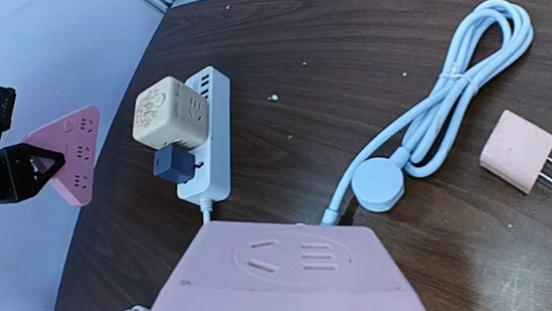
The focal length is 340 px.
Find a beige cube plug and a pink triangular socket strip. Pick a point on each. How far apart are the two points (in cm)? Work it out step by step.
Beige cube plug: at (171, 112), depth ≈ 30.1 cm
Pink triangular socket strip: at (72, 135), depth ≈ 42.2 cm
Offset in the image plane ≈ 19.1 cm
Depth offset = 42.2 - 30.1 = 12.1 cm
Straight-line distance = √(offset in the image plane² + depth offset²) = √(19.1² + 12.1²) = 22.6 cm
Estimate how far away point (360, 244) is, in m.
0.095
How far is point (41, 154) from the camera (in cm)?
36.6
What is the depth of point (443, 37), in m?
0.258
